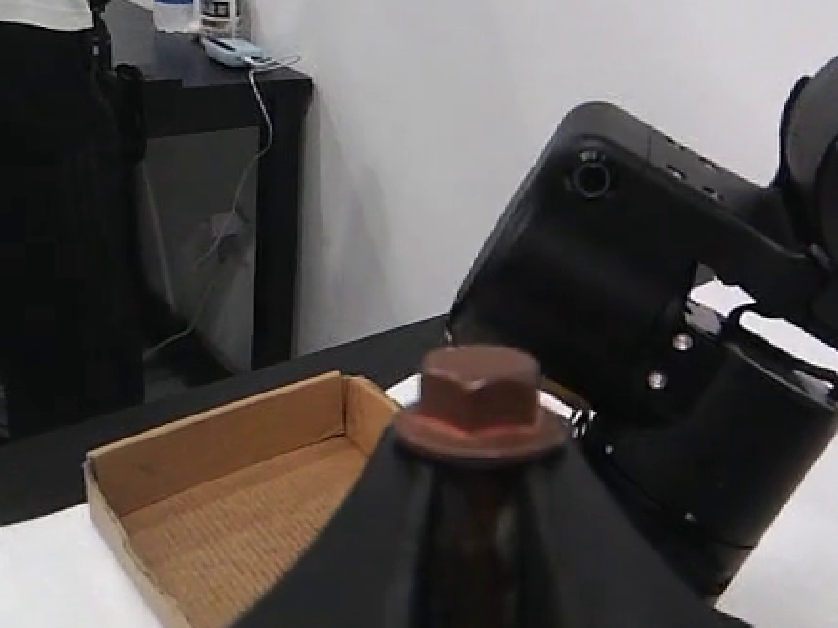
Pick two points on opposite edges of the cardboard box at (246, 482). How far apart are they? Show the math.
True size ≈ 16.7 cm
Opposite edges: (121, 566), (381, 393)
Size in pixels = √((381 - 121)² + (566 - 393)²) = 312 px
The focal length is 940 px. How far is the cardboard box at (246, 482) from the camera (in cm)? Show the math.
Depth = focal length · true size / size in pixels = 940 · 16.7 / 312 = 50.3 cm
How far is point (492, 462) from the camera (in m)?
0.101
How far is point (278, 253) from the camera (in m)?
1.667
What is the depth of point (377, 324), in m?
1.501
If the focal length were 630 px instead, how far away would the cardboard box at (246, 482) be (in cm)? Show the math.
Depth = focal length · true size / size in pixels = 630 · 16.7 / 312 = 33.7 cm
